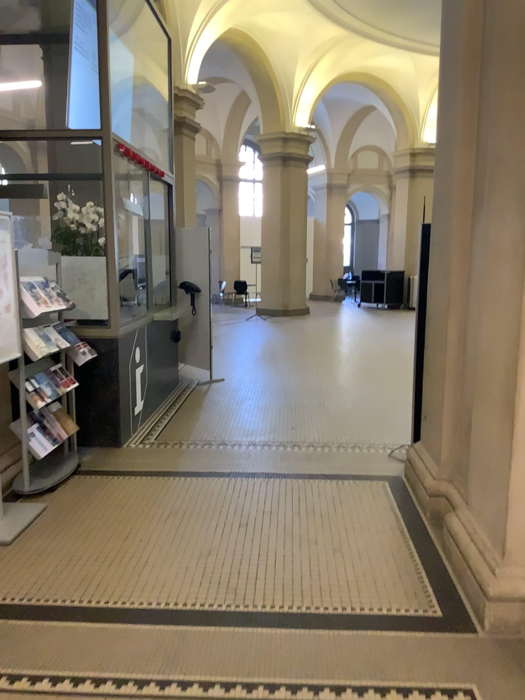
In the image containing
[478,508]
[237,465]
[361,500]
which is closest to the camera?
[478,508]

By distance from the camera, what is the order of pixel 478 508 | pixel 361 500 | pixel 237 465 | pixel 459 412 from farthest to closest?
pixel 237 465 → pixel 361 500 → pixel 459 412 → pixel 478 508

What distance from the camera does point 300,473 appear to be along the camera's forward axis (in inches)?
166

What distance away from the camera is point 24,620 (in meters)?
2.48

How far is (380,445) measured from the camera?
472 cm

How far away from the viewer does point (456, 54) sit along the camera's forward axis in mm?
3207

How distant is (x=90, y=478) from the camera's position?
13.4 ft

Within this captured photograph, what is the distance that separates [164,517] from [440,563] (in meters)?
1.61

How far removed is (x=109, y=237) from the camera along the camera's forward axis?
458 cm

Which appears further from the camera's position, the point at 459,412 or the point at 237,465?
the point at 237,465

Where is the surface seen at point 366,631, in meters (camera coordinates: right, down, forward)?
(0.44, 1.21, 2.42)

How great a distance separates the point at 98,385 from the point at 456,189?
3097 millimetres

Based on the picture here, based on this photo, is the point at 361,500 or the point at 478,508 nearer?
the point at 478,508

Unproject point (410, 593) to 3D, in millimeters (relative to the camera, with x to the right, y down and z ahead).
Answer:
(696, 1175, 2699)

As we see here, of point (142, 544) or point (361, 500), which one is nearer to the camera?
point (142, 544)

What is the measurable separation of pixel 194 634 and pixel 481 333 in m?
1.84

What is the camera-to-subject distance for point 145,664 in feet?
7.32

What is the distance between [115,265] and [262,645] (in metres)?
3.20

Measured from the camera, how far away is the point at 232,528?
3375mm

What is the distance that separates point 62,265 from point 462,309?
3.18 meters

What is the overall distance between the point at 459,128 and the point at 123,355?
3.00m

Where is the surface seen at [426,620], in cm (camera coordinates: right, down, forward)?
(72, 121, 250)

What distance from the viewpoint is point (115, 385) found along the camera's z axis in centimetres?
473
